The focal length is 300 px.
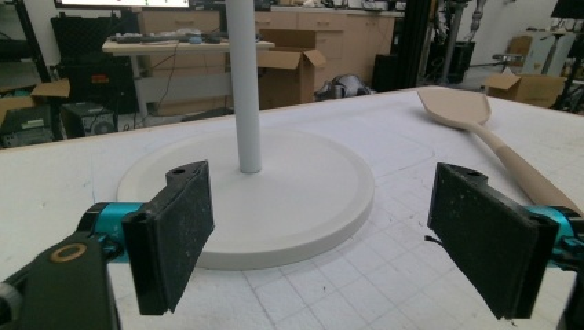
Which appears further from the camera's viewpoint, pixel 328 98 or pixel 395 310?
pixel 328 98

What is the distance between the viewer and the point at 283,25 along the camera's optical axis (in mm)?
2674

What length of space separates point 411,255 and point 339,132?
0.715 feet

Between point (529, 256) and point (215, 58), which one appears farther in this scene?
point (215, 58)

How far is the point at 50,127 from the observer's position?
1.23m

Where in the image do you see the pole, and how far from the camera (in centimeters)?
(245, 83), 22.3 centimeters

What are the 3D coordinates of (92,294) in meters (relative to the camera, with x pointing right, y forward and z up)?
(-0.031, 0.047, -0.020)

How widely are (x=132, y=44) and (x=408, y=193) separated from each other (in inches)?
62.05

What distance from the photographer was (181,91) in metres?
1.89

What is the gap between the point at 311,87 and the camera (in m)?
2.51

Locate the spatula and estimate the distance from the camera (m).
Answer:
[482,129], 0.352 m

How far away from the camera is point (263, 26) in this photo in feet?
8.46

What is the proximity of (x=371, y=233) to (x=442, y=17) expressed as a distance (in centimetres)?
374.3

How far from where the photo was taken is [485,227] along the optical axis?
0.251 feet

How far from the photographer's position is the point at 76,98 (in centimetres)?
232.2

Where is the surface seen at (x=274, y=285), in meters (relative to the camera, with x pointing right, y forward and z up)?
(-0.010, 0.166, -0.067)

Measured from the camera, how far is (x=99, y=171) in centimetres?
28.3

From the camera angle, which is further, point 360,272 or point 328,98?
point 328,98

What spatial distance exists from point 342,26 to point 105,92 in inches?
88.92
